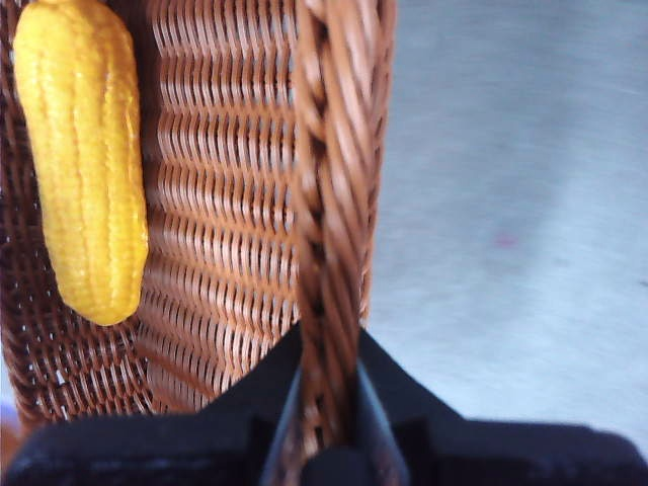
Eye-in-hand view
<question>What is the depth value of the spot at (295, 138)?</question>
<answer>The picture puts the spot at (295, 138) at a depth of 0.171 meters.</answer>
<question>Could you tell me how far apart the spot at (532, 226) and the spot at (295, 253) really are?</question>
<answer>The Euclidean distance from the spot at (532, 226) to the spot at (295, 253) measures 0.194 meters.</answer>
<question>The spot at (341, 74) — depth?</question>
<answer>The camera is separated from the spot at (341, 74) by 0.089 meters.</answer>
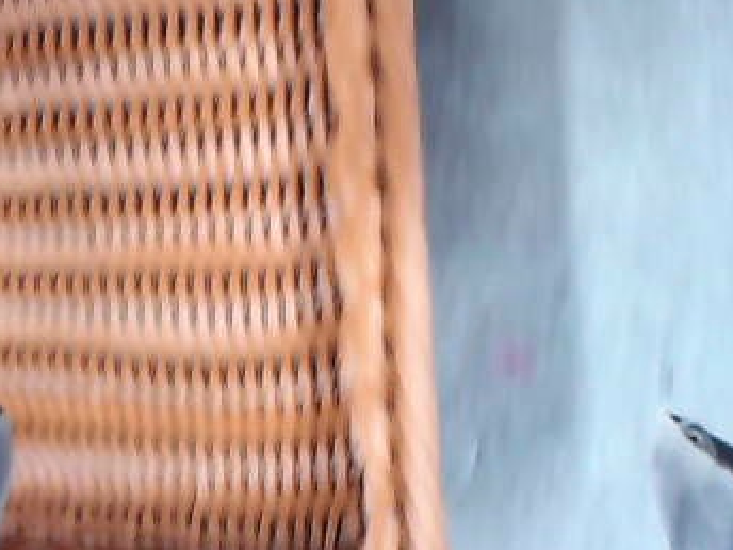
<question>What is the depth value of the spot at (113, 327)?</question>
<answer>The picture puts the spot at (113, 327) at a depth of 0.266 meters.</answer>
<question>Could you tell me how far apart the spot at (113, 327) and the spot at (550, 231) really are?</question>
<answer>The Euclidean distance from the spot at (113, 327) to the spot at (550, 231) measures 0.122 meters.</answer>
<question>The spot at (527, 259) — depth?</question>
<answer>The camera is separated from the spot at (527, 259) by 0.242 meters.</answer>
